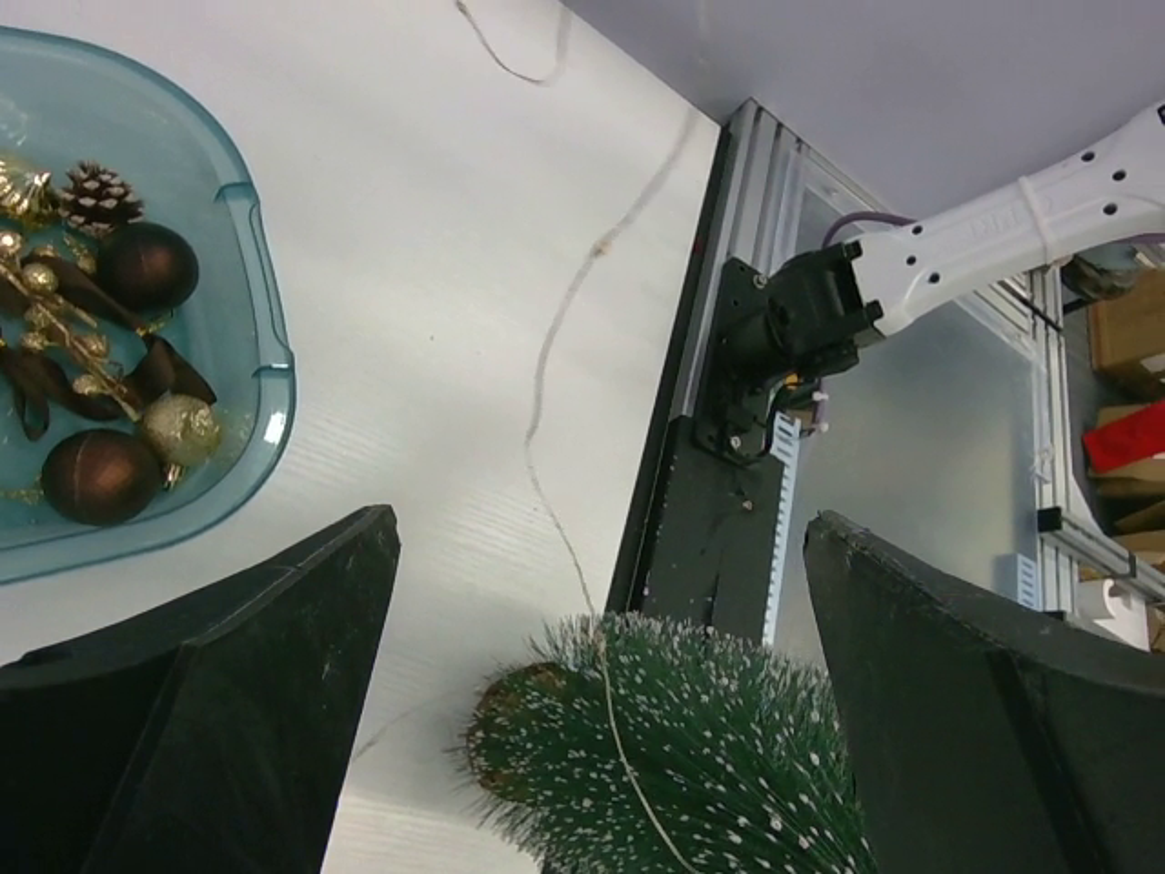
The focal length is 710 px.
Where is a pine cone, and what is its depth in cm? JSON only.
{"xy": [99, 201], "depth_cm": 37.6}
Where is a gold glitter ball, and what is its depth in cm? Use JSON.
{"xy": [179, 426], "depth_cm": 36.2}
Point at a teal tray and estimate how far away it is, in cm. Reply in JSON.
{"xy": [79, 101], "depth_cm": 35.3}
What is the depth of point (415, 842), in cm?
39.9
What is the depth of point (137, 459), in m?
0.344
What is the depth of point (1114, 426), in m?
2.711
